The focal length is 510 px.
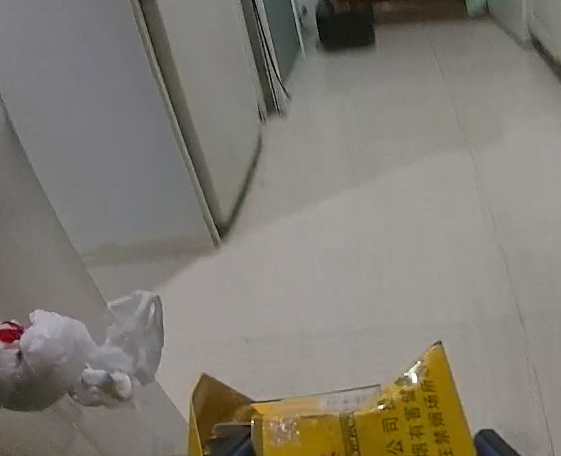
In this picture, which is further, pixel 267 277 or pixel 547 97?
pixel 547 97

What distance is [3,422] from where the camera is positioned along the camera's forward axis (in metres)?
0.396

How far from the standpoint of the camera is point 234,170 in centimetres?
138.7

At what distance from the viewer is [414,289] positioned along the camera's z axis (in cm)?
101.4

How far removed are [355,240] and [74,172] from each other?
69.9 centimetres

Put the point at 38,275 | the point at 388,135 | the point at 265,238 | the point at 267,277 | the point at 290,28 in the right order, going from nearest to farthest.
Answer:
the point at 38,275
the point at 267,277
the point at 265,238
the point at 388,135
the point at 290,28

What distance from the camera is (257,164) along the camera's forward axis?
1.566 meters

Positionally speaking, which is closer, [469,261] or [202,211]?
[469,261]

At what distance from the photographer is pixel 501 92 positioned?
5.419 ft

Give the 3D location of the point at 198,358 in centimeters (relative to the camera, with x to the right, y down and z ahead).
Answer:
(-17.0, 25.7, 100.7)

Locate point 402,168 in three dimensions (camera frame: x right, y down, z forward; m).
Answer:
(0.330, -0.168, 1.377)

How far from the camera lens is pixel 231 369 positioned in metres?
0.963

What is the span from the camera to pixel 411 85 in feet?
5.971

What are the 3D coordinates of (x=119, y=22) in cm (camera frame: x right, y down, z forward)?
(-33.5, -41.8, 94.3)

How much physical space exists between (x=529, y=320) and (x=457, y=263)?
0.698ft

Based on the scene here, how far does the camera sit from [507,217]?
112.2 cm

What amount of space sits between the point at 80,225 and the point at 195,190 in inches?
13.67

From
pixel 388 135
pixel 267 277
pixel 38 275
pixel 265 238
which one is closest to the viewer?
pixel 38 275

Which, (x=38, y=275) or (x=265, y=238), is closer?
(x=38, y=275)

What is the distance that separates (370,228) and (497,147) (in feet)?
1.640

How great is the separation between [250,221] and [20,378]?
114.7cm

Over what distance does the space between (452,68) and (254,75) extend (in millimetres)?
808

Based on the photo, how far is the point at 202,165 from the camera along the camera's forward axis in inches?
47.21
